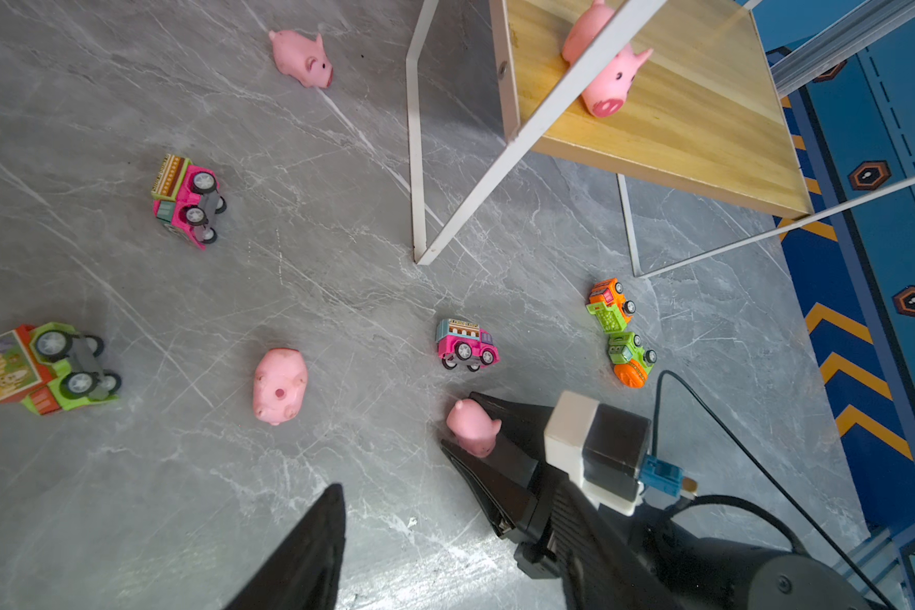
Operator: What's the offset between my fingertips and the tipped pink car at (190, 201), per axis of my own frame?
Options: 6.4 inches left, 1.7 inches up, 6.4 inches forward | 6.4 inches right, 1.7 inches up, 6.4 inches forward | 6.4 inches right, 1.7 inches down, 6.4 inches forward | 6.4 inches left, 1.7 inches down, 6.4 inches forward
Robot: 6.4 inches left, 1.7 inches up, 6.4 inches forward
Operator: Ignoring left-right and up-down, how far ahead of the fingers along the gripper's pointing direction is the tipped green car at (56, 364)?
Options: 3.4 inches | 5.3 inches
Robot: 3.4 inches
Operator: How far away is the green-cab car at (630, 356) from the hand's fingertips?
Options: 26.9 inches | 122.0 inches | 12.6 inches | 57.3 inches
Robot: 12.6 inches
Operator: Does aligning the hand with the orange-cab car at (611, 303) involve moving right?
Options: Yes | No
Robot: Yes
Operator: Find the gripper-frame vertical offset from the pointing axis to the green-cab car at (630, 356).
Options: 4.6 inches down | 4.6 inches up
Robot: 4.6 inches down
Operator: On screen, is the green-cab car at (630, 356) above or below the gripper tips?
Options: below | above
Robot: above
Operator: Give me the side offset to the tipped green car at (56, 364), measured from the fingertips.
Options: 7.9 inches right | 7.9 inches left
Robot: 7.9 inches left
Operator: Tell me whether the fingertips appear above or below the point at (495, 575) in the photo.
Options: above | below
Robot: above
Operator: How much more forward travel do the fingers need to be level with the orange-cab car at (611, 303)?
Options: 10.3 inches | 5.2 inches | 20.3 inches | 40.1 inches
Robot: 10.3 inches
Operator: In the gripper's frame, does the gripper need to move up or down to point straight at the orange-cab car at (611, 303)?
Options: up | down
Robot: down
